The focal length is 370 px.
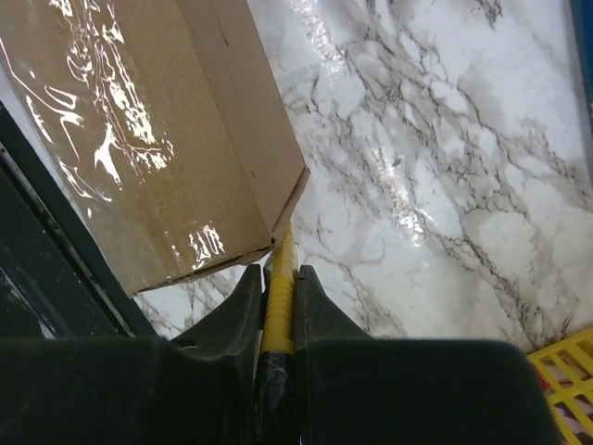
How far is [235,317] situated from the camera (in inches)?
3.87

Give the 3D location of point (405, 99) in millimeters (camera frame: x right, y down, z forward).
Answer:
(83, -98, 284)

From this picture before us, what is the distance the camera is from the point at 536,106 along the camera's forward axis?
27.9cm

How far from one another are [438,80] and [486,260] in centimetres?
15.9

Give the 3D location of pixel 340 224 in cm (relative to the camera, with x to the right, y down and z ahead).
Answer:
(3.6, 0.0, 31.6)

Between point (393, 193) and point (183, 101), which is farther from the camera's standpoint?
point (393, 193)

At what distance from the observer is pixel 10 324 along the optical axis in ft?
1.194

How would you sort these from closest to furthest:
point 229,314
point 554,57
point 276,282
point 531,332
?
point 229,314
point 276,282
point 554,57
point 531,332

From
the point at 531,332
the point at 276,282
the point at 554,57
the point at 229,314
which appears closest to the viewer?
the point at 229,314

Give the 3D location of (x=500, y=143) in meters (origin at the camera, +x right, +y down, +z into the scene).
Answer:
(0.161, -0.065, 0.288)

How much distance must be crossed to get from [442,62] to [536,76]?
72 mm

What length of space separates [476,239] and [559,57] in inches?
5.90

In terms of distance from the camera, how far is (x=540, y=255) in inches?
12.30

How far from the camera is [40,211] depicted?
335 millimetres

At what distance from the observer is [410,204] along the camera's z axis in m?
0.307

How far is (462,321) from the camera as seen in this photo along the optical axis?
1.099 ft

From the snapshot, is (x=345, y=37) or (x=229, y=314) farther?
(x=345, y=37)

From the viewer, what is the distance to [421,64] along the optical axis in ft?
0.904

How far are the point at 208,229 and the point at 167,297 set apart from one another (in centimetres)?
23.3

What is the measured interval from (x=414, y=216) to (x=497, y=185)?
0.232ft

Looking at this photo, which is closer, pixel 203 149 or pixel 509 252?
pixel 203 149

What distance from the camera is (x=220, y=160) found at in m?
0.138

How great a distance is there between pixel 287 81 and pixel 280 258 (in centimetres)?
18.6
